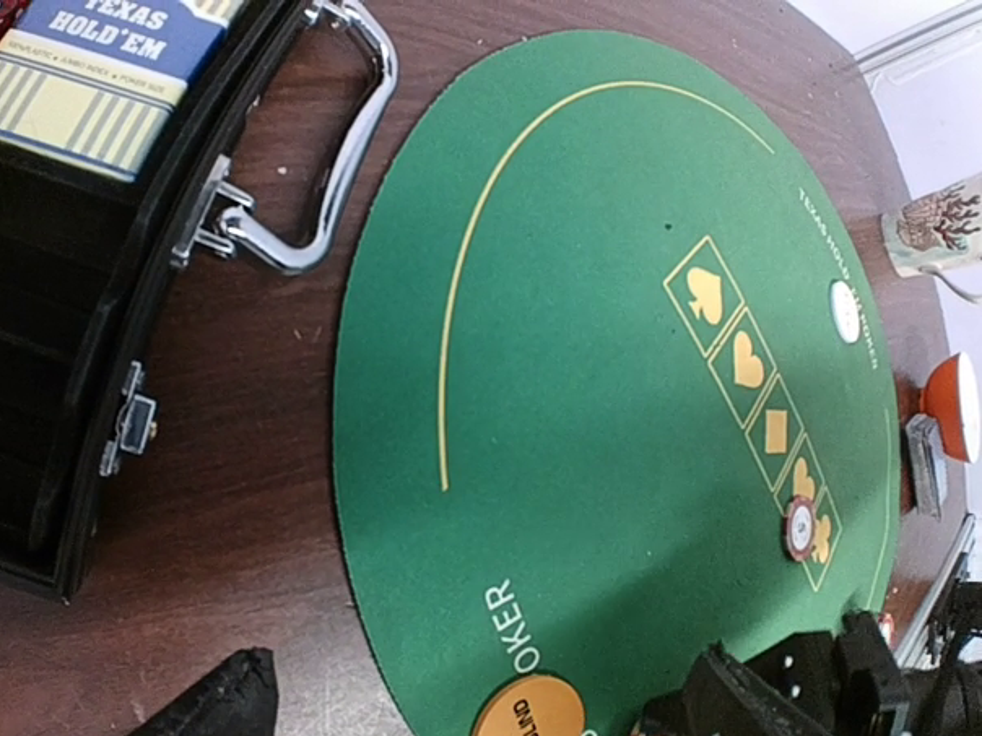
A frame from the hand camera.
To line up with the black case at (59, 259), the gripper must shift left.
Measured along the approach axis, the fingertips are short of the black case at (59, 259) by 59 millimetres.
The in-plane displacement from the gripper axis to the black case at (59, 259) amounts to 118 millimetres left and 74 millimetres up.
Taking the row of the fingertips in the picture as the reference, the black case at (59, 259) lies above it.
